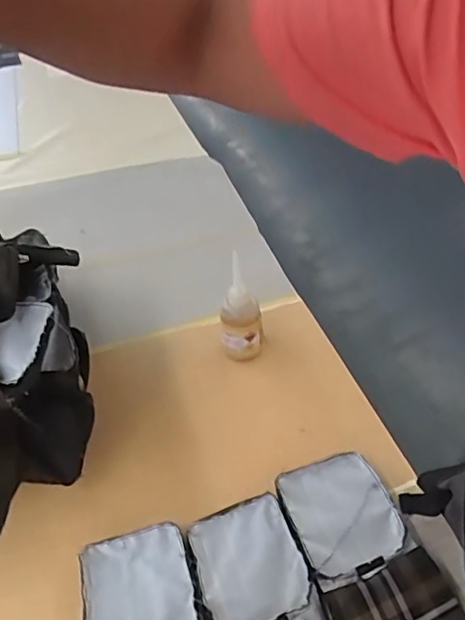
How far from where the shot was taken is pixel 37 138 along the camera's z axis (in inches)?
54.37

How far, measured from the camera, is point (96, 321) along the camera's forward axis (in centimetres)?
97.8

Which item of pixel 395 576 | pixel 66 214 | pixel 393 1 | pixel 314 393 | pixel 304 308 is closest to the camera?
pixel 393 1

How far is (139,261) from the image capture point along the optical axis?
1044 mm

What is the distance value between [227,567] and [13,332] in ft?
1.137

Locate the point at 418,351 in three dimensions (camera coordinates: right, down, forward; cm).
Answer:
(60.3, 13.6, 172.7)

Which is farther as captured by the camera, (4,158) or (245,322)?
(4,158)

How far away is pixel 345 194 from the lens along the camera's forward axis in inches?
94.94

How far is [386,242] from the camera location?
2128 mm

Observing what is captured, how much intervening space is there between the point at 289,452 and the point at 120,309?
455 millimetres

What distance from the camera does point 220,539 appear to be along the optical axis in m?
0.591

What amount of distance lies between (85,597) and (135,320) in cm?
54.3

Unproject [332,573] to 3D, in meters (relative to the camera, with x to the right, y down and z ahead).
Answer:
(0.104, 0.273, 0.555)

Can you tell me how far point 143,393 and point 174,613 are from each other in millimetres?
310

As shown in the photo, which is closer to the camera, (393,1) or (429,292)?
(393,1)

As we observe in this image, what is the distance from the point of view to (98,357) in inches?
32.35

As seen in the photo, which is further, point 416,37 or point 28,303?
point 28,303

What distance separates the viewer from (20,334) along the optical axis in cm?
59.8

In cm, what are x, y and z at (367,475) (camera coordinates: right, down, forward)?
(15.7, 19.3, 62.2)

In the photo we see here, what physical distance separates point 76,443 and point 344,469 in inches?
12.61

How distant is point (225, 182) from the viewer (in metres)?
1.313

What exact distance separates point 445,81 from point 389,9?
0.146 feet

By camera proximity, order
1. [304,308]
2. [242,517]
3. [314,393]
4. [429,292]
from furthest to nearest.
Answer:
[429,292] > [304,308] > [314,393] > [242,517]
